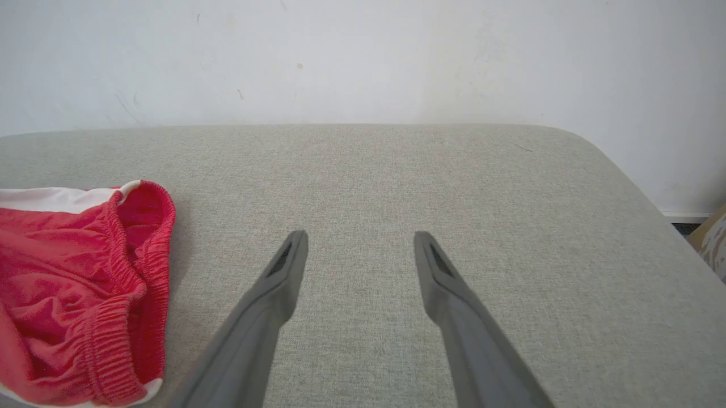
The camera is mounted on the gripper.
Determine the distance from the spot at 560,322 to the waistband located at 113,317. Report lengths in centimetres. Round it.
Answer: 27 centimetres
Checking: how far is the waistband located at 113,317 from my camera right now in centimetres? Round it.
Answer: 14 centimetres
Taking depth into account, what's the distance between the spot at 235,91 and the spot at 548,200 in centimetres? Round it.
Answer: 53 centimetres
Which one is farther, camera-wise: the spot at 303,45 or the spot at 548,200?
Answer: The spot at 303,45
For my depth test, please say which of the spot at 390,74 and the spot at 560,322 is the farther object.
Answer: The spot at 390,74
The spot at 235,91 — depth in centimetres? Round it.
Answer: 52 centimetres
